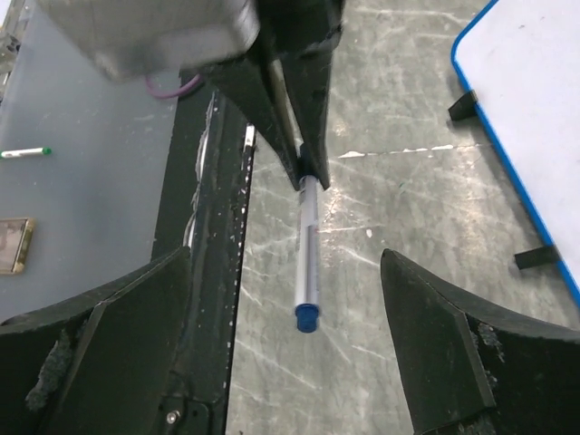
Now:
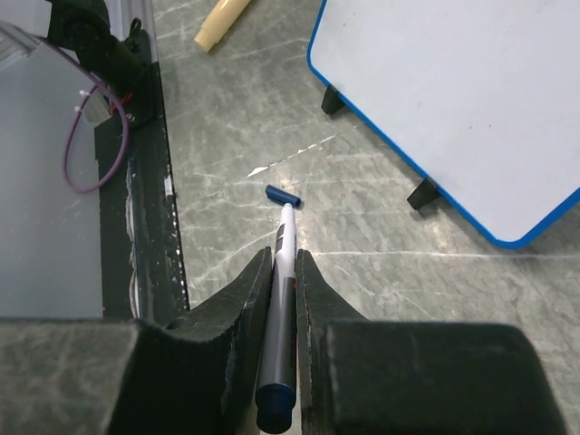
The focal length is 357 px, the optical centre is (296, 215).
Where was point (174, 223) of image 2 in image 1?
[246, 178]
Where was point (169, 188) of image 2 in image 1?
[250, 137]
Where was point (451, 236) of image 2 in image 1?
[548, 309]
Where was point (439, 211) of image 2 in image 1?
[543, 277]
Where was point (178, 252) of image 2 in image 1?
[243, 211]
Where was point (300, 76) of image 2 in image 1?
[432, 61]
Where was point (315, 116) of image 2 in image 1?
[436, 116]
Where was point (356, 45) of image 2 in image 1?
[526, 58]
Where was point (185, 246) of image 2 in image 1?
[252, 208]
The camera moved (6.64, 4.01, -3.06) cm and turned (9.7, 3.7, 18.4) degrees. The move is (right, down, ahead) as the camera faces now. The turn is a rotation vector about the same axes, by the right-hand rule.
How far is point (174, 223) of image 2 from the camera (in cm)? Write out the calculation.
In image 1: (246, 178)
Lens distortion: small
Corrected for the turn = (246, 178) rotated by (-9.7, -3.7, -18.4) degrees = (223, 259)
Parallax in x = 223 - 174 = 49 px
Pixels from centre = 223 - 296 = -73 px
Depth = (focal length · move right - pixels from centre · move ahead) / parallax = (357 · 6.64 - (-73) · (-3.06)) / 49 = (2370.48 - 223.38) / 49 = 2147.1 / 49 = 43.8 cm
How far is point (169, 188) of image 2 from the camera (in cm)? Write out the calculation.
In image 1: (250, 137)
Lens distortion: small
Corrected for the turn = (250, 137) rotated by (-9.7, -3.7, -18.4) degrees = (215, 219)
Parallax in x = 215 - 169 = 46 px
Pixels from centre = 215 - 296 = -81 px
Depth = (focal length · move right - pixels from centre · move ahead) / parallax = (357 · 6.64 - (-81) · (-3.06)) / 46 = (2370.48 - 247.86) / 46 = 2122.62 / 46 = 46.1 cm
